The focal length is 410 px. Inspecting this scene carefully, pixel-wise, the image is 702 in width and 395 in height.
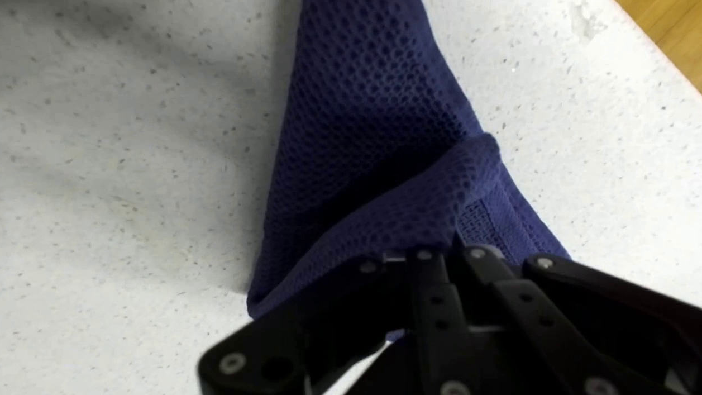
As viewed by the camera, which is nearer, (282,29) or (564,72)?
(282,29)

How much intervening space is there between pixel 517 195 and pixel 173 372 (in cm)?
27.6

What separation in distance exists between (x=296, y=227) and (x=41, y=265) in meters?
0.146

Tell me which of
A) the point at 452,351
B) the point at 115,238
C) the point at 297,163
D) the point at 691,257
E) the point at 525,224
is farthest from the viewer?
the point at 691,257

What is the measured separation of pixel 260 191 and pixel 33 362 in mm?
206

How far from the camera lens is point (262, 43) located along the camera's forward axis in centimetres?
17.6

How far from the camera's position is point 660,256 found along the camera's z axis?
12.54 inches

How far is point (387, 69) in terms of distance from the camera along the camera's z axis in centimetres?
17.3

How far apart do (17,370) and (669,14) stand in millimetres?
1518

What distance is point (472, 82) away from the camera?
0.203m

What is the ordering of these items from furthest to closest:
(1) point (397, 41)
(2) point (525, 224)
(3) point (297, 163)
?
(2) point (525, 224), (3) point (297, 163), (1) point (397, 41)

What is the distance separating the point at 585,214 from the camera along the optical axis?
0.275 metres

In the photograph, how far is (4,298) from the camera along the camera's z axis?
239mm

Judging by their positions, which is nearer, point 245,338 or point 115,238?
point 245,338

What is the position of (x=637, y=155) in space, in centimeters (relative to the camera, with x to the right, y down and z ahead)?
(17.7, -2.6, 25.0)

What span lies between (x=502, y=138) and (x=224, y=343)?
18.9 cm

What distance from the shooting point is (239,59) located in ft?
0.586

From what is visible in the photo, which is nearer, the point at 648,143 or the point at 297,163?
the point at 297,163

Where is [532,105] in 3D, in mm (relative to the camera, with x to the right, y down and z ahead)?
(97, -49, 217)

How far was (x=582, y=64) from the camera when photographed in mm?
206

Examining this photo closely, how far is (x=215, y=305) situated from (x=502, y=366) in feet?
0.738

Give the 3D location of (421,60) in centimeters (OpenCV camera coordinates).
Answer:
(3.0, -5.9, 17.4)

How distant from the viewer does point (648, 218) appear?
0.947 ft
